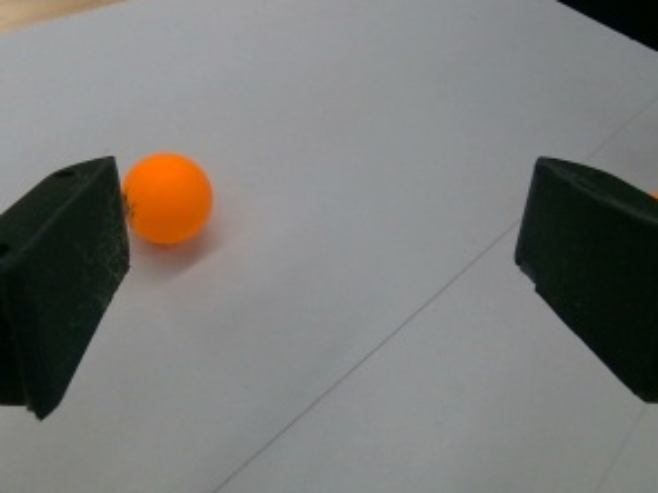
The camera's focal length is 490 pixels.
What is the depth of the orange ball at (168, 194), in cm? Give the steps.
Actual size ~ 3.8 cm
Opposite edges: (168, 155), (168, 244)
Apparent size = 244 - 155 = 89 px
Depth = focal length * actual size / apparent size = 490 * 3.8 / 89 = 20.9 cm
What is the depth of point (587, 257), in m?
0.082
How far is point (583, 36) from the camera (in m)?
0.425
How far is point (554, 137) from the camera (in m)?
0.320
